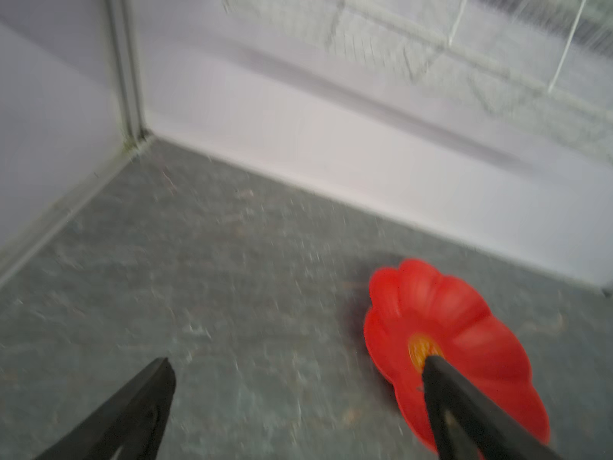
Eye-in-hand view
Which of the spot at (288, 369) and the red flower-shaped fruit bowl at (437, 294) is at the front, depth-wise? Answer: spot at (288, 369)
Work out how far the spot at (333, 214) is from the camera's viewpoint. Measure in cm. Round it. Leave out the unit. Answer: 54
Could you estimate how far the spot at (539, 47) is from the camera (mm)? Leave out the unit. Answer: 392
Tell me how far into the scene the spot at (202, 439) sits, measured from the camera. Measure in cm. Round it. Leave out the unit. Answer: 25
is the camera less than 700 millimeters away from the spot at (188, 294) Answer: Yes
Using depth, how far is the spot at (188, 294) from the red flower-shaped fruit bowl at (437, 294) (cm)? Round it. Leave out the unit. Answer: 39
